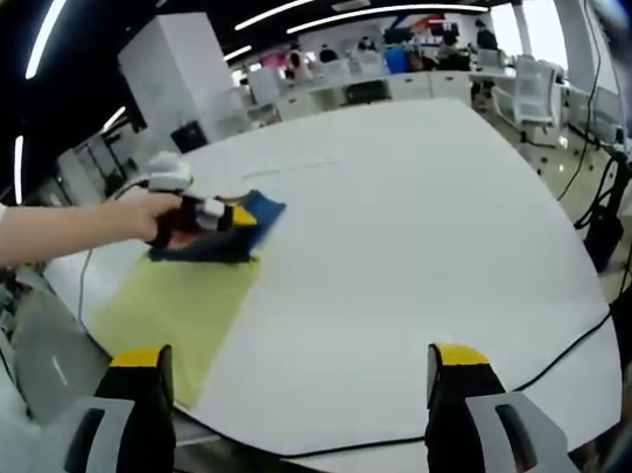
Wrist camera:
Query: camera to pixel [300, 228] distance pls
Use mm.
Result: Maybe 408 millimeters.
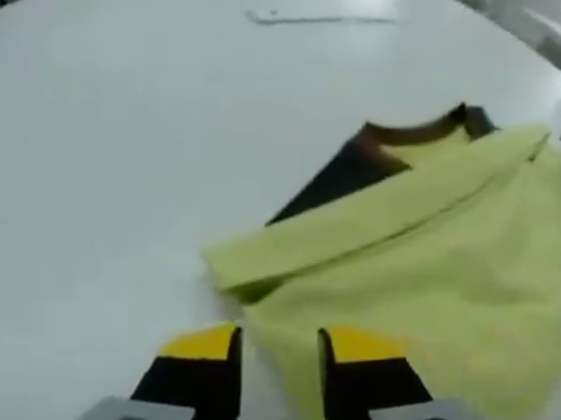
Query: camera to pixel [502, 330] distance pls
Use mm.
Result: Maybe 145 millimeters.
